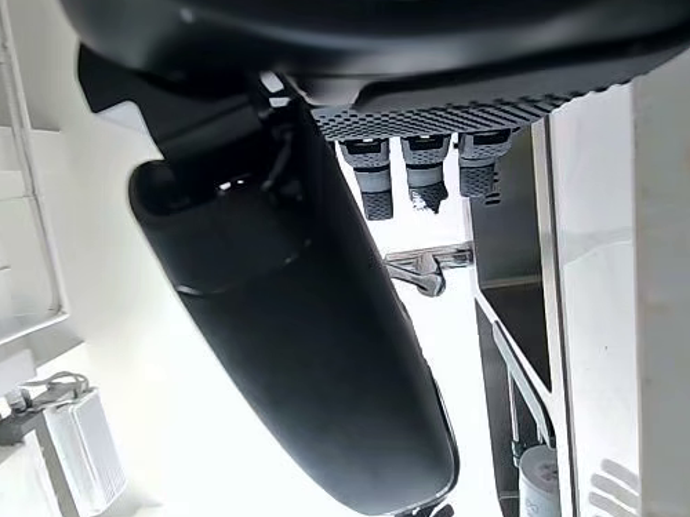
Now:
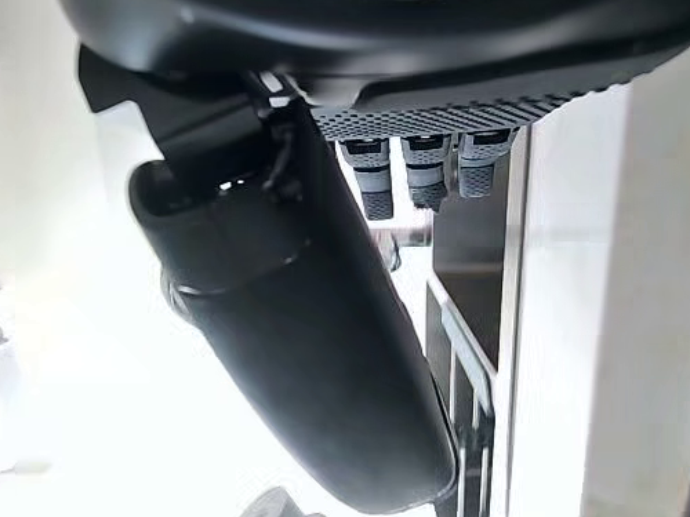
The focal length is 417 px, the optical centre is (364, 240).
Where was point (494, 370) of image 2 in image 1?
[548, 388]
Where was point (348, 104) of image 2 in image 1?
on the gripper
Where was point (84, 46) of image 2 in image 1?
on the gripper
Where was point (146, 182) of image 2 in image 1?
on the gripper
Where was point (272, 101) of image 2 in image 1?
on the gripper
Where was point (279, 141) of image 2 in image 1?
on the gripper
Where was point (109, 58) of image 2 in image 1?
on the gripper
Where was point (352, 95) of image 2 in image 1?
on the gripper
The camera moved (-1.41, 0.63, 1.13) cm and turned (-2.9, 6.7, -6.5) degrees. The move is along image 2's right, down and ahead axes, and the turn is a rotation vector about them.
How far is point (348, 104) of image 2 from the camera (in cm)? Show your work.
In image 1: it moves with the camera, so can't triangulate
Depth by eye ≈ 7.0 cm
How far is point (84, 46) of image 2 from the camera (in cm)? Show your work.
In image 1: it moves with the camera, so can't triangulate
Depth by eye ≈ 5.6 cm
